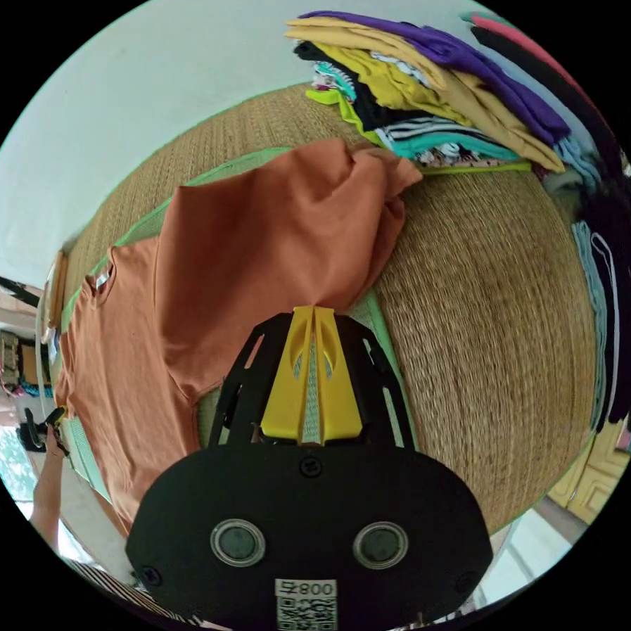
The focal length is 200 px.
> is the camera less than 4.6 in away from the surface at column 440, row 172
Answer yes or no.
No
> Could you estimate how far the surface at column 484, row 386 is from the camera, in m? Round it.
0.16 m
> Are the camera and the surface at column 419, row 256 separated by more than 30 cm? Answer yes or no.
No
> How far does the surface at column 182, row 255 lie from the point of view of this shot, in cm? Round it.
18 cm
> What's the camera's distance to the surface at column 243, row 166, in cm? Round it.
25 cm
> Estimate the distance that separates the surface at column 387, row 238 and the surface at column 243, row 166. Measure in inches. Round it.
10 in
